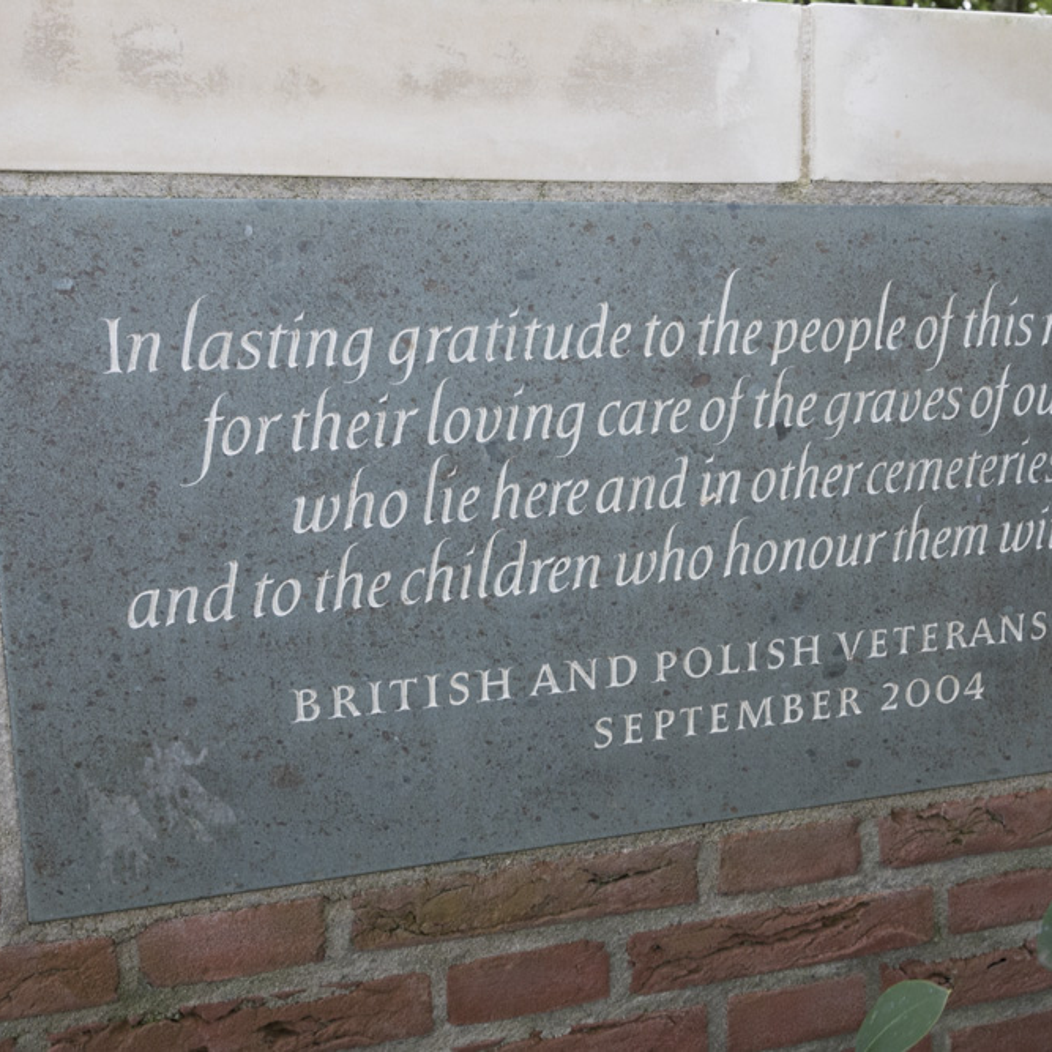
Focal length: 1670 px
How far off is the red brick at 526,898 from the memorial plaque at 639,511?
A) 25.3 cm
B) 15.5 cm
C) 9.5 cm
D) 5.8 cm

A) 25.3 cm

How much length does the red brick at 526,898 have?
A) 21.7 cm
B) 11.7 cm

A) 21.7 cm

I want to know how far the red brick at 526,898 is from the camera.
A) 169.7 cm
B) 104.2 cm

B) 104.2 cm

